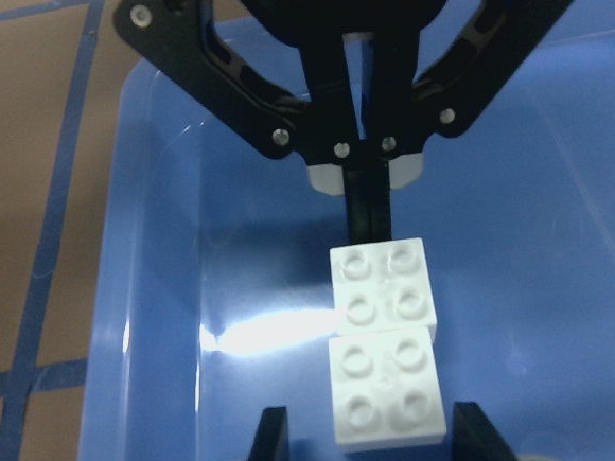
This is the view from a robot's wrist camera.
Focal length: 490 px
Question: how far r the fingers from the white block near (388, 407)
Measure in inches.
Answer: 1 in

